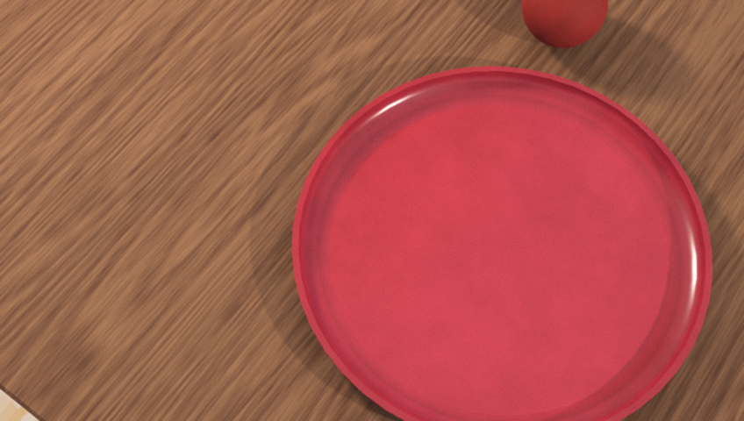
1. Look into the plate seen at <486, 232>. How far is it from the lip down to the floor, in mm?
14 millimeters.
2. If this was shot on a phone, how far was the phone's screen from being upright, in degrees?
63°.
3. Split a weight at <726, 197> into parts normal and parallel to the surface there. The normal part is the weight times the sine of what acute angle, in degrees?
90°.
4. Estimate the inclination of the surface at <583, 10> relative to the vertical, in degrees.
42°.
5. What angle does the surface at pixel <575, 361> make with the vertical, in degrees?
90°.
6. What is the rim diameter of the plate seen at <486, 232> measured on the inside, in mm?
243 millimeters.
